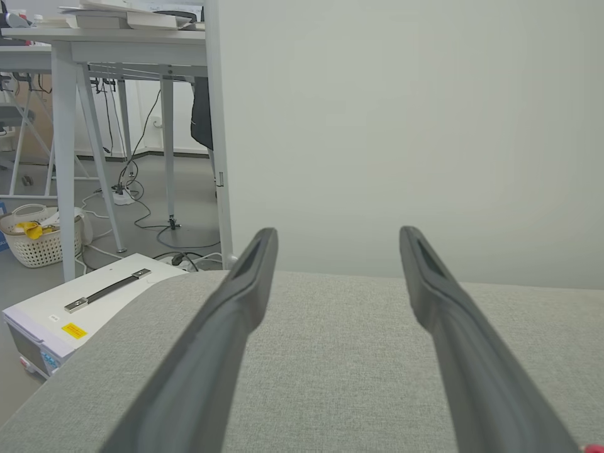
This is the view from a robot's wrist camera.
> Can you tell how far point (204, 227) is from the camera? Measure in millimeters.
1419 mm
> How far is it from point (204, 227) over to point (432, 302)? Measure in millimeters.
1420 mm
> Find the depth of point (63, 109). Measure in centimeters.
79 cm
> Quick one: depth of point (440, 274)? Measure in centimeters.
9 cm
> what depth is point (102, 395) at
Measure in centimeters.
28 cm
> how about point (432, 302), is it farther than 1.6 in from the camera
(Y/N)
Y
